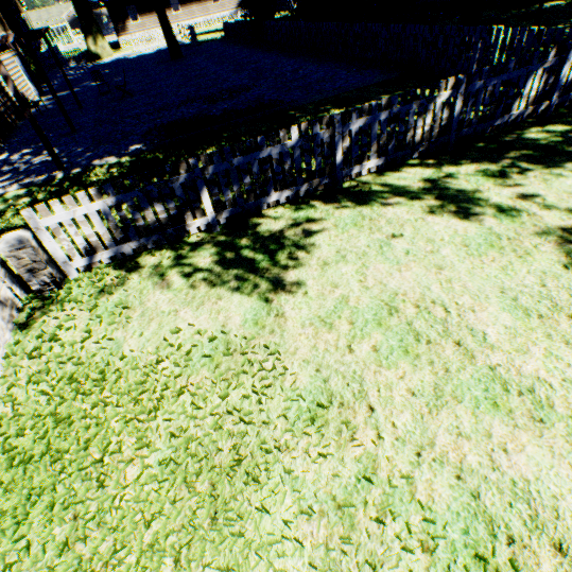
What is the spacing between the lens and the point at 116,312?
4.83m

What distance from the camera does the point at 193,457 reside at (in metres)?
3.07

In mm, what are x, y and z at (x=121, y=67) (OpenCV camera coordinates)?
(-13166, -17379, 27220)

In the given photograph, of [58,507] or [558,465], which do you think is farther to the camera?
[58,507]

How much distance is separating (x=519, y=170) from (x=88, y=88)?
82.4 feet

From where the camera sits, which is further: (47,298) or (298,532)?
(47,298)

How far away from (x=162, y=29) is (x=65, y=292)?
26.6m

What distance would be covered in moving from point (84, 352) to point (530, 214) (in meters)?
6.54

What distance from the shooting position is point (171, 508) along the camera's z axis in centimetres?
280

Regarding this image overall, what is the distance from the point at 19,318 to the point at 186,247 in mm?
2747

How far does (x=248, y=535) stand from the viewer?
2.59m

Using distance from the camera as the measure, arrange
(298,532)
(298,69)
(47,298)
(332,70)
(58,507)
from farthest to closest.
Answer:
(298,69)
(332,70)
(47,298)
(58,507)
(298,532)

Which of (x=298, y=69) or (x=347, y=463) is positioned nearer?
(x=347, y=463)

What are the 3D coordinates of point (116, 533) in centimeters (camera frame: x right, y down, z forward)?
(-142, 207, 271)

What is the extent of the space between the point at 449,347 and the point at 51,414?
4394 mm

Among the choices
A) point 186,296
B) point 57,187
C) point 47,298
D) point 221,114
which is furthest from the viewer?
point 221,114

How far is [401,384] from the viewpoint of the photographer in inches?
133

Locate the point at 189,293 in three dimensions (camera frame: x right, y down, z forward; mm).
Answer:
(-1421, 117, 4918)

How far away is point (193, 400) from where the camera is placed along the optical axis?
3.57 metres

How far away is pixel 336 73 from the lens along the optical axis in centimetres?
1371

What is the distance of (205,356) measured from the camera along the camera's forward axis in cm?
393

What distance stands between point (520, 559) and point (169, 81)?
73.8 feet

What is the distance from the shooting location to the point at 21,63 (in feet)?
69.3
